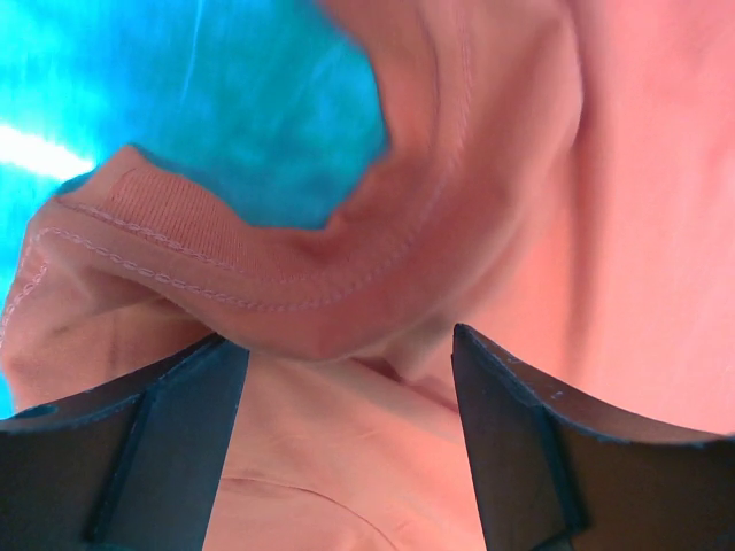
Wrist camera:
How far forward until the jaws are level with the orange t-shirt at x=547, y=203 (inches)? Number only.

1.6

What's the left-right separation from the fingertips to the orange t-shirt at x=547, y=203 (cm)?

6.9 to the right

